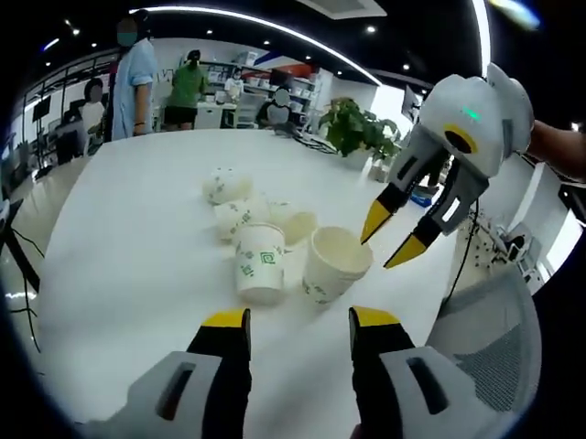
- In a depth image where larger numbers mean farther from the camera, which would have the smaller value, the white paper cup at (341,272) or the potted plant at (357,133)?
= the white paper cup
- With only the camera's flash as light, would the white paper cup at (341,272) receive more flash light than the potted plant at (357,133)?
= yes
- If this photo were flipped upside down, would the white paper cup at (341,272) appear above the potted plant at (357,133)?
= yes
